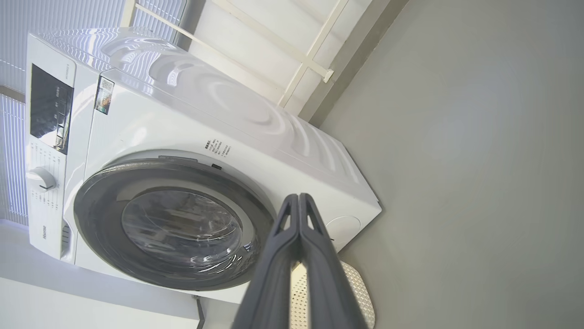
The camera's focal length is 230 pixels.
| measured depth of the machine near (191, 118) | 400 mm |
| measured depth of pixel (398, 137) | 669 mm |
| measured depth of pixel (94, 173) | 437 mm |
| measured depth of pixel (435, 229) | 460 mm |
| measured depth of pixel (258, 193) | 465 mm |
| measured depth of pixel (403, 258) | 497 mm |
